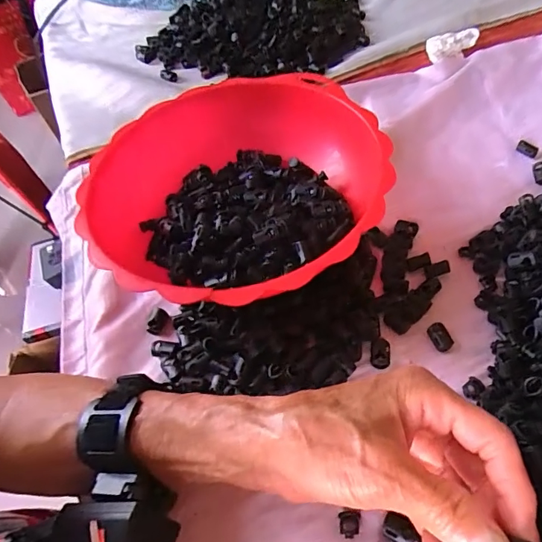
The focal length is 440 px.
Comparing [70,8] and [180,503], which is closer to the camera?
[180,503]

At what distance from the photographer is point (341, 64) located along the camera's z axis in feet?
1.76

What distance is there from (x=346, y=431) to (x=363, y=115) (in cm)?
28.0

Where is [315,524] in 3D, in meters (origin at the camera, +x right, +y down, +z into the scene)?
(0.028, 0.151, 0.260)

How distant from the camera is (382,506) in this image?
0.568 ft

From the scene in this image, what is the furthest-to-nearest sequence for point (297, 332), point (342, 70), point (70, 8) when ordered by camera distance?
1. point (70, 8)
2. point (342, 70)
3. point (297, 332)

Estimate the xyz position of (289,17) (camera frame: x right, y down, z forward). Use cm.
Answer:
(2.9, -33.9, 58.8)

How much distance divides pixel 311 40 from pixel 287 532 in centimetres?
53.5

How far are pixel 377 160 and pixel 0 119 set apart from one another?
5.297ft

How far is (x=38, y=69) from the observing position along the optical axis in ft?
4.60

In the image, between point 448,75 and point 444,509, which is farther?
point 448,75

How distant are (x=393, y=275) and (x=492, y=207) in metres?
0.12

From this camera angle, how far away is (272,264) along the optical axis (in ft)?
1.09

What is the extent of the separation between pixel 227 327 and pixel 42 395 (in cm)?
12.4

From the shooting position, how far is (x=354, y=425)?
18.5 centimetres

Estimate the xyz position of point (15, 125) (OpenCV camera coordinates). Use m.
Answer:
(-0.831, -0.487, 1.589)

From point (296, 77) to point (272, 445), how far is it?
0.34 m

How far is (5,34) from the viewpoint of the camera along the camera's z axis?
1.37 m

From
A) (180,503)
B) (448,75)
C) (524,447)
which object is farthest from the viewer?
(448,75)

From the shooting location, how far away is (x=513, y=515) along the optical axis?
16.7cm

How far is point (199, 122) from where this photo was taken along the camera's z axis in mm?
442

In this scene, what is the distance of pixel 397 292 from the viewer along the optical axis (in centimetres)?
33.6

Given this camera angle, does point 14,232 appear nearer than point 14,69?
Yes
